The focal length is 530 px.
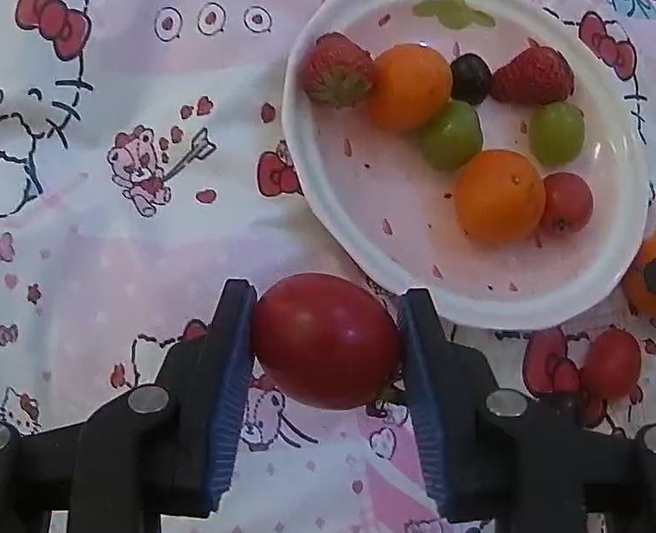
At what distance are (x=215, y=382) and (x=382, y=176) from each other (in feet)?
0.586

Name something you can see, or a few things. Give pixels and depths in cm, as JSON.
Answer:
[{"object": "white plate", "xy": [615, 138], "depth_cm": 26.4}, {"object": "pink Hello Kitty sheet", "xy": [62, 95], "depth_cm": 21.2}, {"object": "small red tomato", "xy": [610, 363], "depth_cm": 21.8}]

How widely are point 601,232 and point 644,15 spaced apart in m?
0.186

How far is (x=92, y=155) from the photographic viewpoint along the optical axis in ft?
0.720

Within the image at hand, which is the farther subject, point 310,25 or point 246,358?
point 310,25

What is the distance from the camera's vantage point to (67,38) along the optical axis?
20.9 cm

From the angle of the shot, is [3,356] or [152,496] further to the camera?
[3,356]

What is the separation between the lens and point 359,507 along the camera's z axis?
193 millimetres

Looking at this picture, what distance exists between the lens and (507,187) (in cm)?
22.1

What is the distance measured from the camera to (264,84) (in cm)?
23.4

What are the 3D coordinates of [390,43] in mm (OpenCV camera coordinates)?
(34, -118, 265)

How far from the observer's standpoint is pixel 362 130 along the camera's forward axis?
0.250 metres

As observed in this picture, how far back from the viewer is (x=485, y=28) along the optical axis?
27.8 centimetres

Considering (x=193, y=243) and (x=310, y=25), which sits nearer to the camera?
(x=193, y=243)

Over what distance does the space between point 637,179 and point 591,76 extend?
2.69 inches

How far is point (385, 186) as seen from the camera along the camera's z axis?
0.248 meters

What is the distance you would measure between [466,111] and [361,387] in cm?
16.8

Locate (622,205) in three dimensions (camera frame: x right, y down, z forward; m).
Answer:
(0.157, -0.027, 0.251)
